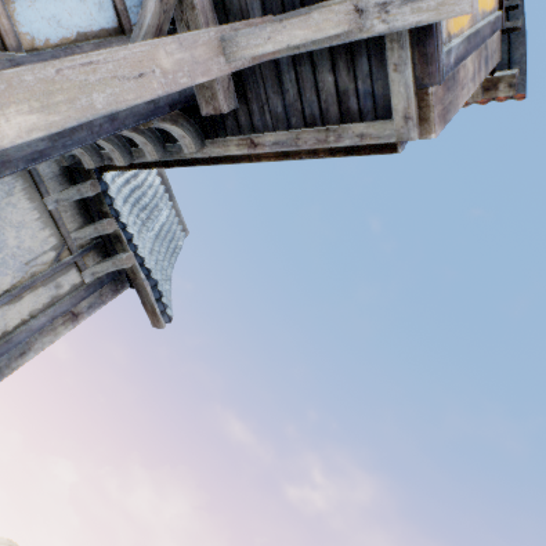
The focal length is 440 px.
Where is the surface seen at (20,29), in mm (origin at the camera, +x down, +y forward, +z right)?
(-1435, 2406, -1490)

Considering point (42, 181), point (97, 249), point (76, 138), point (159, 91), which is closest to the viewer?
point (159, 91)

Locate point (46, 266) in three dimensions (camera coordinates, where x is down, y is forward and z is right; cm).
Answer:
(-10, 507, -268)

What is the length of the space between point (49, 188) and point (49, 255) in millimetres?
788

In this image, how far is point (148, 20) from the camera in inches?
110

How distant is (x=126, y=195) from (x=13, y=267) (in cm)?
203

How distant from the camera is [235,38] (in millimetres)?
2441

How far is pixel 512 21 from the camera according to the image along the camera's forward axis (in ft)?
17.5

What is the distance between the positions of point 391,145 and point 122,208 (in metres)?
4.02

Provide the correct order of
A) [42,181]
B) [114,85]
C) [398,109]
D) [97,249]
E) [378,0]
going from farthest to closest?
[97,249] > [42,181] > [398,109] > [378,0] > [114,85]

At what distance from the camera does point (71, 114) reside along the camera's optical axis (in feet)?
5.68

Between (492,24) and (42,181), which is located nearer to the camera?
(492,24)

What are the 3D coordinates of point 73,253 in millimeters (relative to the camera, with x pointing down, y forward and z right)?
(-262, 5314, -2467)

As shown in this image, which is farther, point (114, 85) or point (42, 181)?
point (42, 181)

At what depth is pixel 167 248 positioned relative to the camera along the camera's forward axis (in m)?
7.98

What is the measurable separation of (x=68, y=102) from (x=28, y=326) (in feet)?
12.9

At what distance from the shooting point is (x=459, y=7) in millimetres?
2314

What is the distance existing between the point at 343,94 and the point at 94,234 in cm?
365

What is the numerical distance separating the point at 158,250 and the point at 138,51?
17.1ft

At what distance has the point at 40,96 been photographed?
162 centimetres

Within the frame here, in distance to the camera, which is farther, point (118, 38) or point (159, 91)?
point (118, 38)

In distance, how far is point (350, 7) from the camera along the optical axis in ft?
8.30

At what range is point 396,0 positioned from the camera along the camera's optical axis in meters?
2.44
